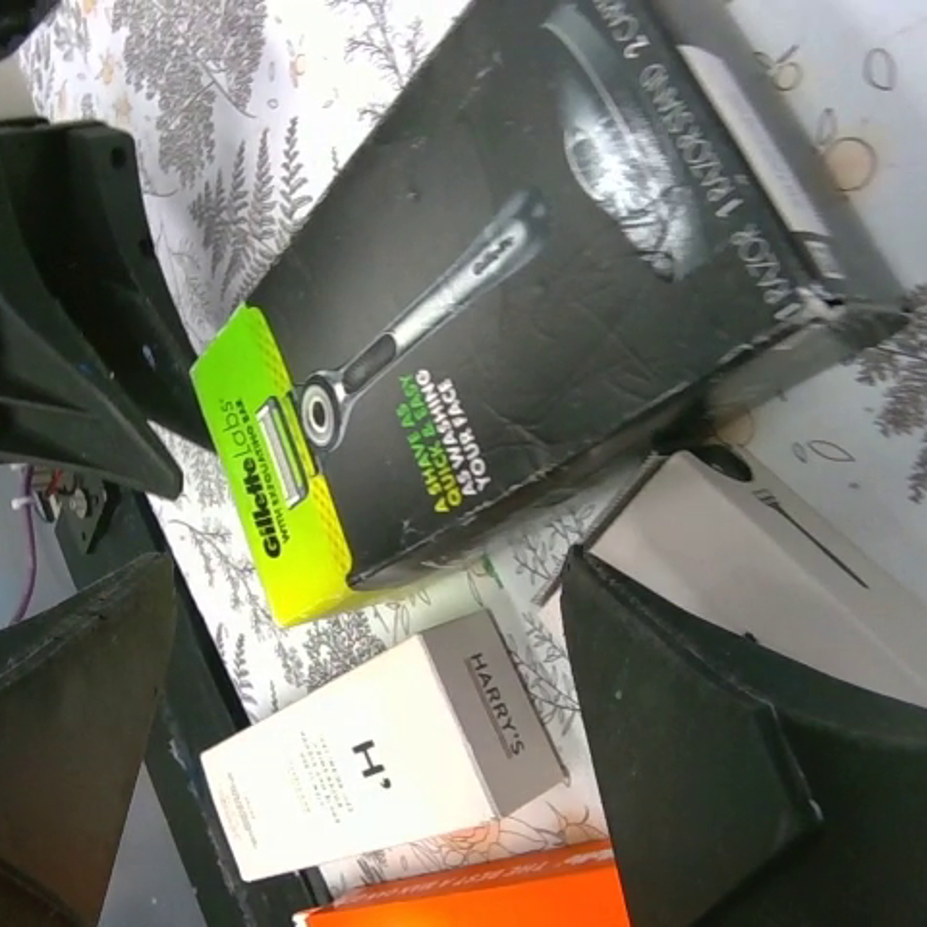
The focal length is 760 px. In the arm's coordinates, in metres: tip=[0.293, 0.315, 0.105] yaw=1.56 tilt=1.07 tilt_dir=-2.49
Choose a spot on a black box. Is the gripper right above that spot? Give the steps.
Black box: at (561, 259)
Spot straight below the gripper: (520, 537)
Error right in the picture ≈ 0.019 m
Error up in the picture ≈ 0.060 m
Picture right, in the arm's axes = (cos(yaw), sin(yaw)) = (cos(1.56), sin(1.56)) = (0.011, 1.000)
Picture up, in the arm's axes = (-sin(yaw), cos(yaw)) = (-1.000, 0.011)
Move = error right · picture right + error up · picture up = 0.019 · (0.011, 1.000) + 0.060 · (-1.000, 0.011) = (-0.060, 0.020) m
Goal = tip + move = (0.293, 0.315) + (-0.060, 0.020) = (0.233, 0.335) m
Distance to move = √((-0.060)² + 0.020²) = 0.063 m
Lined up (within 0.02 m)? 0.063 ≥ 0.02, so no
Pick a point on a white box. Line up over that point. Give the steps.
White box: at (423, 744)
Spot straight below the gripper: (520, 537)
Error right in the picture ≈ -0.041 m
Error up in the picture ≈ -0.070 m
Picture right, in the arm's axes = (cos(yaw), sin(yaw)) = (cos(1.56), sin(1.56)) = (0.011, 1.000)
Picture up, in the arm's axes = (-sin(yaw), cos(yaw)) = (-1.000, 0.011)
Move = error right · picture right + error up · picture up = -0.041 · (0.011, 1.000) + (-0.070) · (-1.000, 0.011) = (0.070, -0.042) m
Goal = tip + move = (0.293, 0.315) + (0.070, -0.042) = (0.363, 0.273) m
Distance to move = √(0.070² + (-0.042)²) = 0.082 m
Already lined up (within 0.02 m)? 0.082 ≥ 0.02, so no
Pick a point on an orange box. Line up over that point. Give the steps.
Orange box: at (570, 883)
Spot straight below the gripper: (520, 537)
Error right in the picture ≈ 0.004 m
Error up in the picture ≈ -0.097 m
Picture right, in the arm's axes = (cos(yaw), sin(yaw)) = (cos(1.56), sin(1.56)) = (0.011, 1.000)
Picture up, in the arm's axes = (-sin(yaw), cos(yaw)) = (-1.000, 0.011)
Move = error right · picture right + error up · picture up = 0.004 · (0.011, 1.000) + (-0.097) · (-1.000, 0.011) = (0.097, 0.003) m
Goal = tip + move = (0.293, 0.315) + (0.097, 0.003) = (0.390, 0.318) m
Distance to move = √(0.097² + 0.003²) = 0.097 m
Already lined up (within 0.02 m)? 0.097 ≥ 0.02, so no
